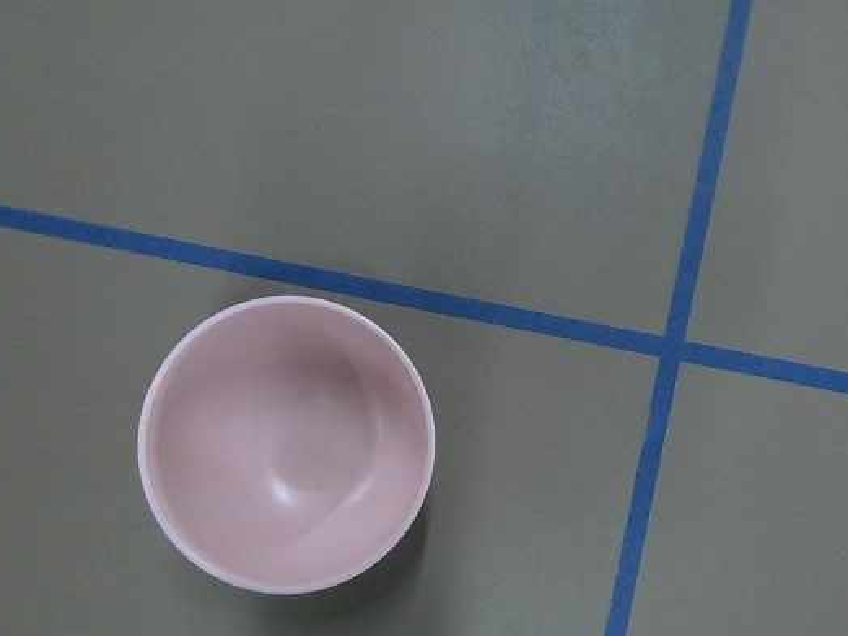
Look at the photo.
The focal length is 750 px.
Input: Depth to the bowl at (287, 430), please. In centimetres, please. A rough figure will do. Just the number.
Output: 37
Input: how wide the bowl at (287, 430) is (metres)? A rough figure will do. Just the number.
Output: 0.12
